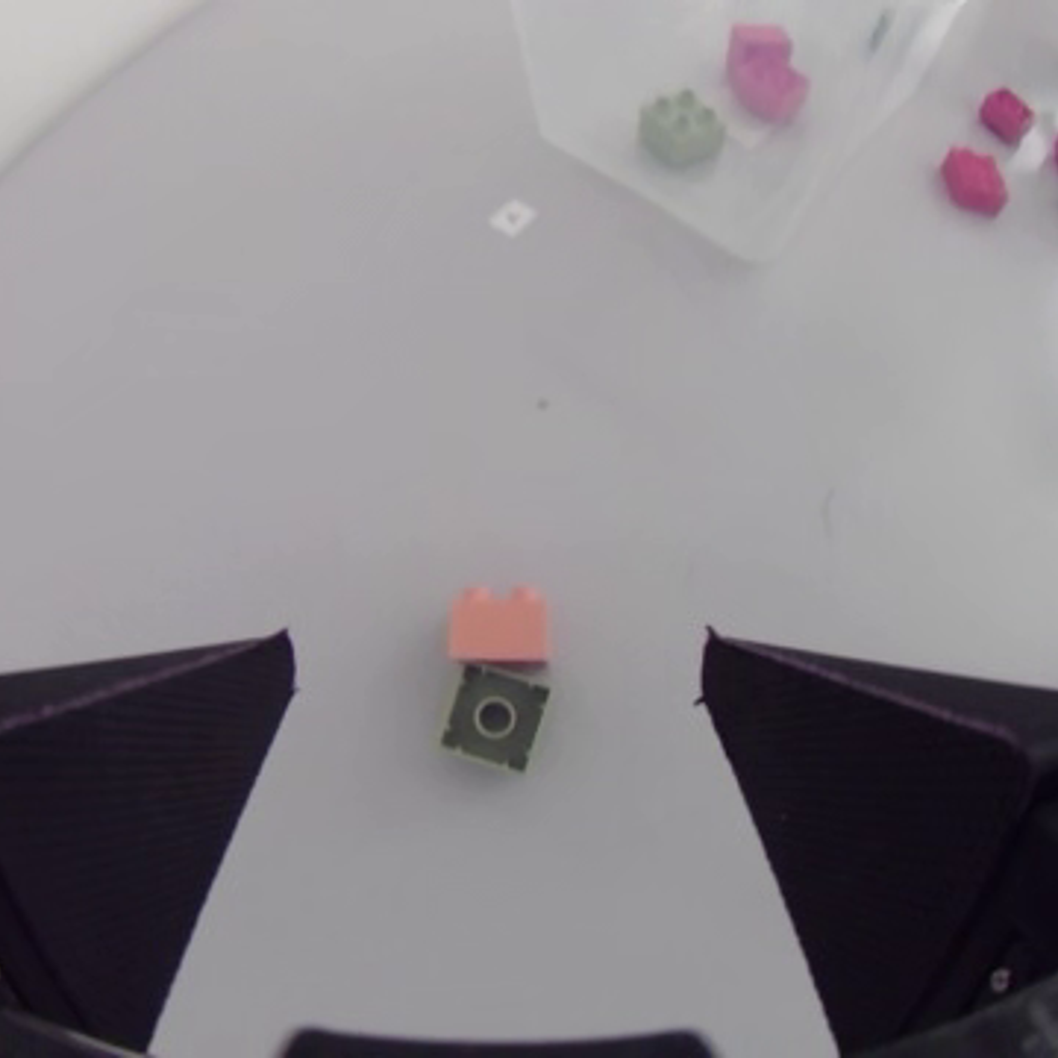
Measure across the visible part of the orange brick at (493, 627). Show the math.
Physical size: about 3.1 cm
Edge pixels: (448, 627), (548, 627)
Size in pixels = 548 - 448 = 100 px
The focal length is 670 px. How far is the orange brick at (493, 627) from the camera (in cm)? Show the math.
Distance = focal length * physical size / size in pixels = 670 * 3.1 / 100 = 20.8 cm
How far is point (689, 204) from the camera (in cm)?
28.4
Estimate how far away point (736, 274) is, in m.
0.276
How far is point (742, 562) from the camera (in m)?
0.235
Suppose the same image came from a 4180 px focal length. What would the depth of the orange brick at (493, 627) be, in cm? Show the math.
Distance = focal length * physical size / size in pixels = 4180 * 3.1 / 100 = 129.6 cm
